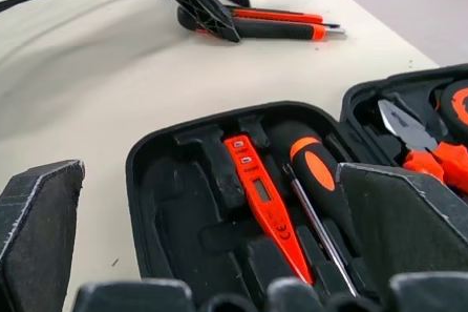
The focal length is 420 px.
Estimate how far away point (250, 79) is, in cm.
34.7
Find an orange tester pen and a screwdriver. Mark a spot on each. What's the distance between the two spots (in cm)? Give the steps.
Orange tester pen: pixel (268, 206), depth ≈ 23.7 cm
Screwdriver: pixel (315, 174), depth ≈ 24.7 cm
Gap across the image ≈ 3.5 cm
Depth gap = 24.7 − 23.7 = 1.0 cm
Total distance = √(gap across the image² + depth gap²) = √(3.5² + 1.0²) = 3.6 cm
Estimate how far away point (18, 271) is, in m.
0.06
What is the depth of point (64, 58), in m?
0.37
